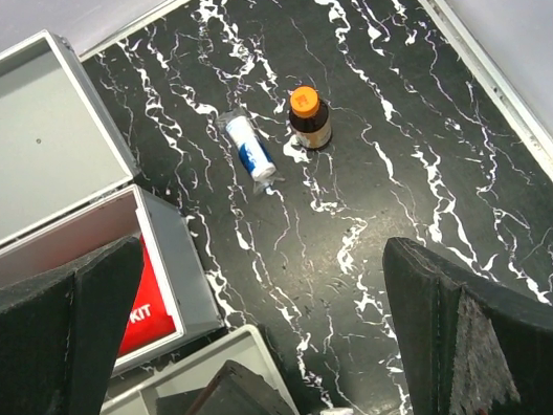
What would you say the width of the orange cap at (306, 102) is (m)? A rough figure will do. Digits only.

0.03

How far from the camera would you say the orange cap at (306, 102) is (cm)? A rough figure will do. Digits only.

42

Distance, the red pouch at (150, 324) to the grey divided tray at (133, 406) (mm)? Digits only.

108

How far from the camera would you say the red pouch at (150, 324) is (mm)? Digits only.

459

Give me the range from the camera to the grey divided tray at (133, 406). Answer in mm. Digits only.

478

